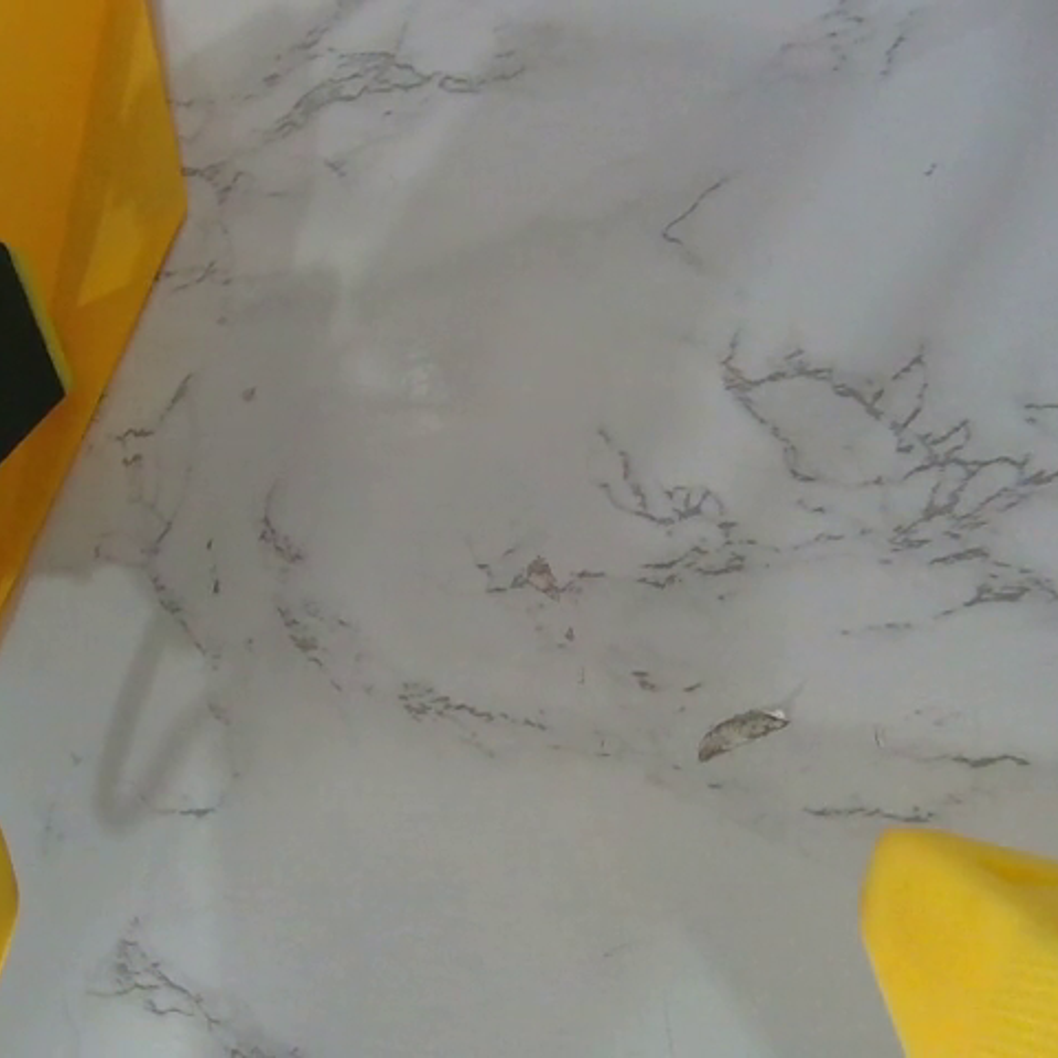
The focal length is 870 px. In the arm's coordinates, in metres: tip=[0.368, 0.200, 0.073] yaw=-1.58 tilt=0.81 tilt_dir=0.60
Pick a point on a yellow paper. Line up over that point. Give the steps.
Yellow paper: at (9, 120)
Going straight down, the gripper lands at: (624, 819)
Offset right in the picture ~ -0.153 m
Offset up in the picture ~ 0.173 m
Picture right, in the arm's axes = (cos(yaw), sin(yaw)) = (cos(-1.58), sin(-1.58)) = (-0.009, -1.000)
Picture up, in the arm's axes = (-sin(yaw), cos(yaw)) = (1.000, -0.009)
Move = offset right * picture right + offset up * picture up = -0.153 * (-0.009, -1.000) + 0.173 * (1.000, -0.009) = (0.174, 0.151) m
Goal = tip + move = (0.368, 0.200) + (0.174, 0.151) = (0.542, 0.351) m
Length of the move = sqrt(0.174**2 + 0.151**2) = 0.230 m
Already lined up (within 0.02 m)? 0.230 >= 0.02, so no
